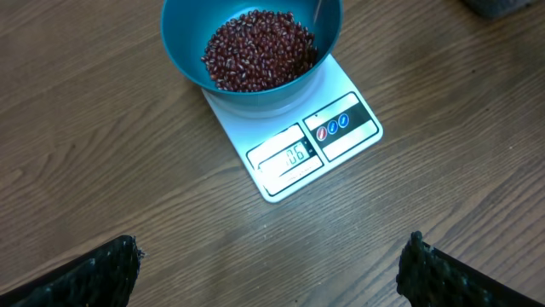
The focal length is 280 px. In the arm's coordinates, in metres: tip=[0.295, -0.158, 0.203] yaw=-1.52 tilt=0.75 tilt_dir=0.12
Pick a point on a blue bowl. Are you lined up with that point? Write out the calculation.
Blue bowl: pixel (192, 18)
Where the gripper would land if lowered straight down: (283, 242)
Offset right in the picture ≈ -0.096 m
Offset up in the picture ≈ 0.226 m
Picture right, in the arm's axes = (cos(yaw), sin(yaw)) = (cos(-1.52), sin(-1.52)) = (0.051, -0.999)
Picture up, in the arm's axes = (-sin(yaw), cos(yaw)) = (0.999, 0.051)
Move = offset right × picture right + offset up × picture up = -0.096 × (0.051, -0.999) + 0.226 × (0.999, 0.051) = (0.221, 0.107) m
New position = tip + move = (0.295, -0.158) + (0.221, 0.107) = (0.516, -0.051) m
Distance to move = √(0.221² + 0.107²) = 0.246 m
Lined up (within 0.02 m)? 0.246 ≥ 0.02, so no
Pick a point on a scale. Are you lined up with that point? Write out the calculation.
Scale: pixel (295, 136)
Where the gripper would land if lowered straight down: (283, 242)
Offset right in the picture ≈ 0.014 m
Offset up in the picture ≈ 0.112 m
Picture right, in the arm's axes = (cos(yaw), sin(yaw)) = (cos(-1.52), sin(-1.52)) = (0.051, -0.999)
Picture up, in the arm's axes = (-sin(yaw), cos(yaw)) = (0.999, 0.051)
Move = offset right × picture right + offset up × picture up = 0.014 × (0.051, -0.999) + 0.112 × (0.999, 0.051) = (0.113, -0.008) m
New position = tip + move = (0.295, -0.158) + (0.113, -0.008) = (0.408, -0.166) m
Distance to move = √(0.113² + (-0.008)²) = 0.113 m
Lined up (within 0.02 m)? 0.113 ≥ 0.02, so no
